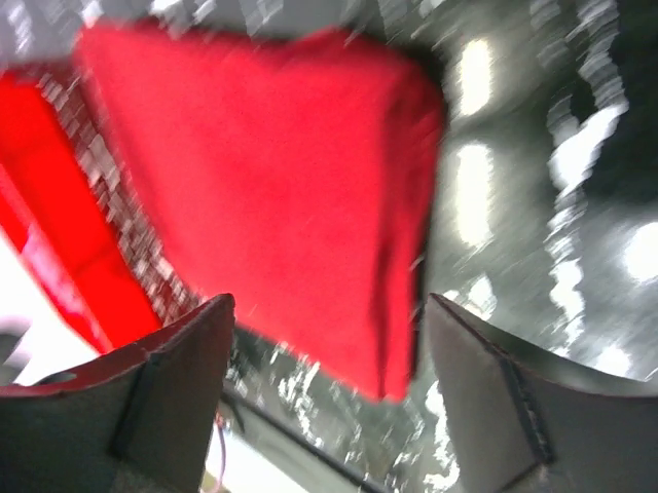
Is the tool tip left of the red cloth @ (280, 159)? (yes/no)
No.

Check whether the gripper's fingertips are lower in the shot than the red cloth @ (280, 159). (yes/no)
Yes.

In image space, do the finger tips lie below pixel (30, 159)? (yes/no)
Yes.

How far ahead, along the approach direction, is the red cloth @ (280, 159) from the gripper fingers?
9.0 centimetres.

